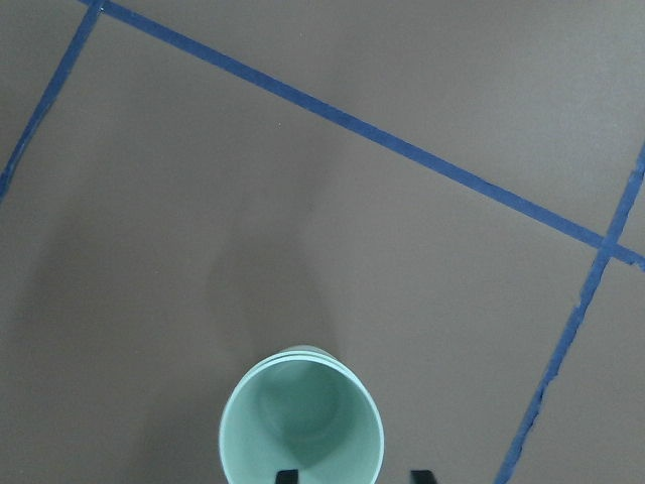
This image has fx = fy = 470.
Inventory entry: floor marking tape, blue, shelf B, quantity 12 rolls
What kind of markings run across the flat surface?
Straight blue lines cross the plain grey surface and meet at corners.

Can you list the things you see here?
Pale green cup, blue lines, grey surface, dark gripper tips

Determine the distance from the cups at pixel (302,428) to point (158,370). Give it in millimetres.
106

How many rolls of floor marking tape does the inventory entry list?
The entry lists 12 rolls of floor marking tape.

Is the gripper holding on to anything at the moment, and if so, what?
It doesn't appear to be gripping anything, though one of its tips overlaps the pale green cup in view.

